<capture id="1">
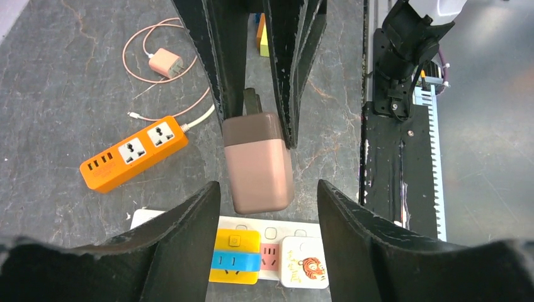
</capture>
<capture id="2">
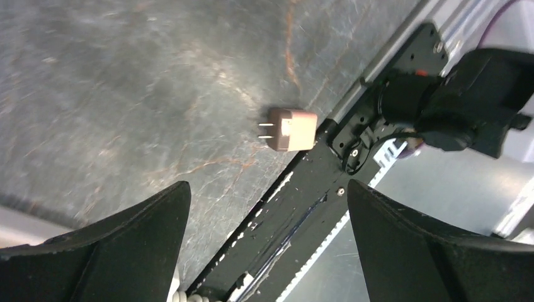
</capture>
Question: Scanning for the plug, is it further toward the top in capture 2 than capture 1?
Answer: No.

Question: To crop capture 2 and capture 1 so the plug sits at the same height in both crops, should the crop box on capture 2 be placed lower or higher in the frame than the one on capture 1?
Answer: Lower.

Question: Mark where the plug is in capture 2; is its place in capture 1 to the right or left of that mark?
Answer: Left.

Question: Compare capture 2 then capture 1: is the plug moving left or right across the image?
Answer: Left.

